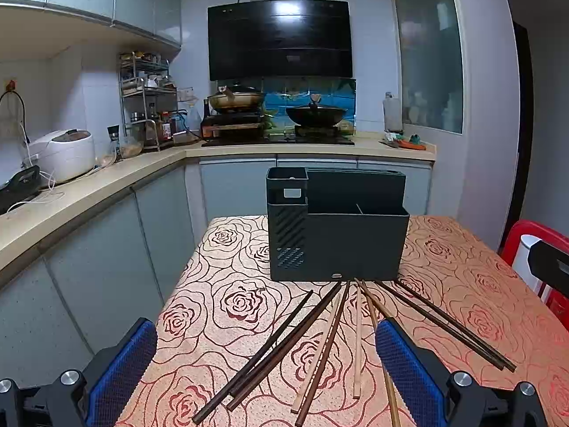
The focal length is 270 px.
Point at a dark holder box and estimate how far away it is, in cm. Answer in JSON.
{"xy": [336, 223], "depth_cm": 36.8}
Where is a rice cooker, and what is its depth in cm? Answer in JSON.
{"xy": [64, 155], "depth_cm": 78.0}
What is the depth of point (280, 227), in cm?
38.2
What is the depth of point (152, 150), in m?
1.31
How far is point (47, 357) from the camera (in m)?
0.44
